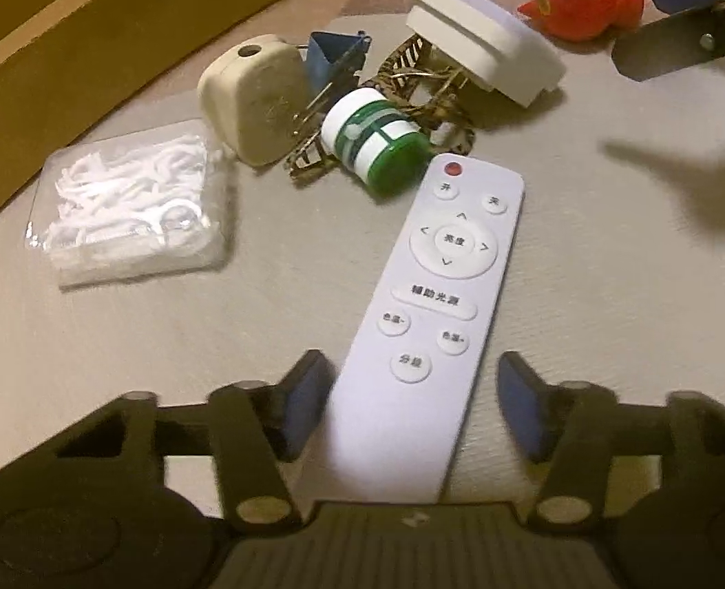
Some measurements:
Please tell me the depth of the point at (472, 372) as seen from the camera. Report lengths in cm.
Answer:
Roughly 15.9 cm from the viewpoint.
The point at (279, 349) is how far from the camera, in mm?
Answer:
The point at (279, 349) sits about 178 mm away.
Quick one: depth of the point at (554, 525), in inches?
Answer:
Depth: 2.3 in.
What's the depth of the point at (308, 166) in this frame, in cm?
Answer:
That's 20.5 cm.
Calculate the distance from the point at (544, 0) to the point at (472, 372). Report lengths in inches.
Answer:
It comes to 7.8 in.
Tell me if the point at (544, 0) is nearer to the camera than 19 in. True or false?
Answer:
True.
